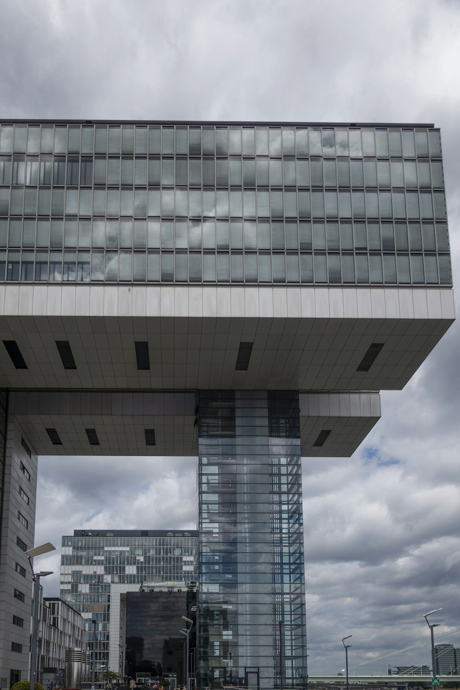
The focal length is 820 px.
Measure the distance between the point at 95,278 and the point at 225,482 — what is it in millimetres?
16050

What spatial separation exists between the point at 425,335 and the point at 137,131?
20.4 metres

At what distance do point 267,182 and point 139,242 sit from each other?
8.26 m

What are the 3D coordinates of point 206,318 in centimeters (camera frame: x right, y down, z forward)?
(-129, -147, 4462)

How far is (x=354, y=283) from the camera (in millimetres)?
45406

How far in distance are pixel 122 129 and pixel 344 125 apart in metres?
13.0

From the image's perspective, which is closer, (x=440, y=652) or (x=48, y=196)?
(x=48, y=196)

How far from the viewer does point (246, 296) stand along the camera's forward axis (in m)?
45.0

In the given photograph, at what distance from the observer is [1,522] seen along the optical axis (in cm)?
5297

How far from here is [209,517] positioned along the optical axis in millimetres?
51469

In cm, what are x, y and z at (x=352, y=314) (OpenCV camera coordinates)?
(667, -165, 4472)

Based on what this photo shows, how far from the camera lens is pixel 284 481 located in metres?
52.4

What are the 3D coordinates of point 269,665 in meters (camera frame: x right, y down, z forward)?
(2.33, 18.76, 47.88)

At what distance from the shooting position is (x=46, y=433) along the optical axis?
58.4 metres

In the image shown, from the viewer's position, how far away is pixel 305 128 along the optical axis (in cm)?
4828

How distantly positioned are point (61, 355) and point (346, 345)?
1677cm

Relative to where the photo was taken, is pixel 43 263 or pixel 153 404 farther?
pixel 153 404

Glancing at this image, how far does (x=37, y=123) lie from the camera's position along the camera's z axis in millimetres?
47312

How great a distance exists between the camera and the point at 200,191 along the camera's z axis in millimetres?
47188

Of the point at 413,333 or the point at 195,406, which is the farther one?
the point at 195,406

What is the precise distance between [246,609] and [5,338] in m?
21.5
